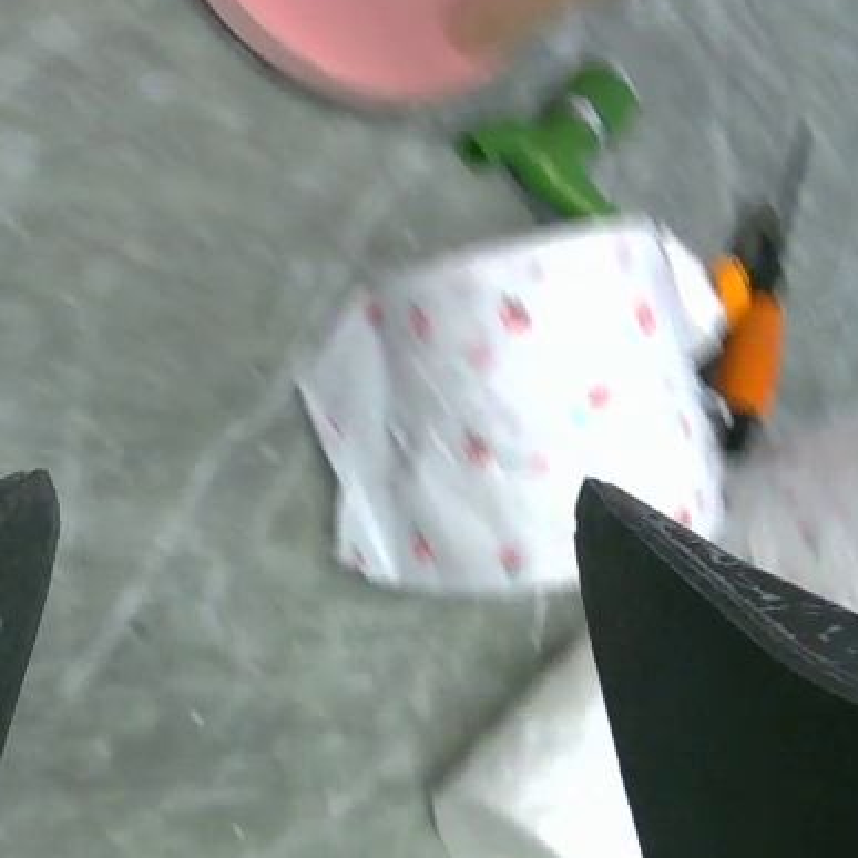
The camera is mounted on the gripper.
1. With respect to the picture, does the rose-dotted paper towel roll at <502, 384> head down or up to reach the plain roll at <533, 821>?
a: down
b: up
a
2. Fingers open to 9 cm. Is the rose-dotted paper towel roll at <502, 384> narrow enough for them?
a: Yes
b: No
b
